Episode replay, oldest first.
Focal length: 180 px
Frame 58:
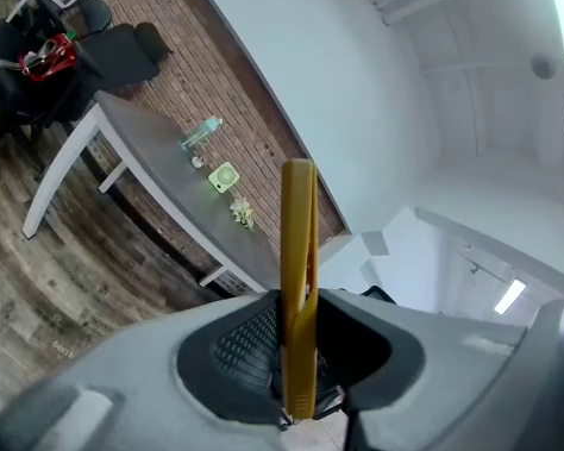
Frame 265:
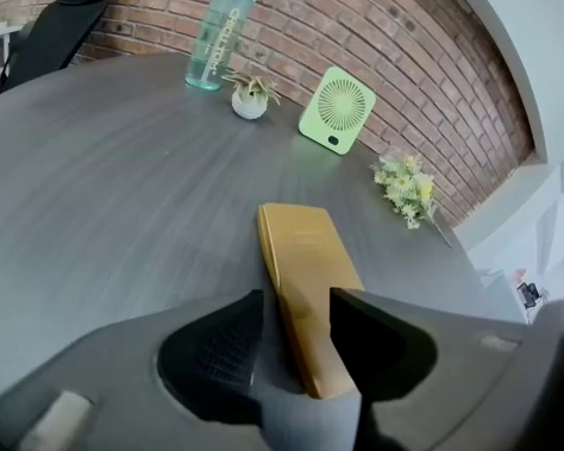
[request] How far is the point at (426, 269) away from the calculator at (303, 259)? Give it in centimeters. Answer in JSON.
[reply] {"result_cm": 26.2}
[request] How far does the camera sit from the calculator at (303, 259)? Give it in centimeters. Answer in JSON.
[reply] {"result_cm": 13.7}
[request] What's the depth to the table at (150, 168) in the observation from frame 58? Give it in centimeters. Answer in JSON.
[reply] {"result_cm": 47.6}
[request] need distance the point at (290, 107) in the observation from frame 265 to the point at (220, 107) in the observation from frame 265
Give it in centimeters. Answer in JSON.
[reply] {"result_cm": 27.2}
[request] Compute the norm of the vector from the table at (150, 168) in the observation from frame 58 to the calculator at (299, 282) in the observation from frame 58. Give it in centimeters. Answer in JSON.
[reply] {"result_cm": 59.4}
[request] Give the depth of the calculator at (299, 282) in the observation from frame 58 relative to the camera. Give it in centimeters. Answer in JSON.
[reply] {"result_cm": 10.0}
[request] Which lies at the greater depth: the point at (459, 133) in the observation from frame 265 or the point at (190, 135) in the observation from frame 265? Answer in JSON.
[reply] {"result": "point at (459, 133) in the observation from frame 265"}
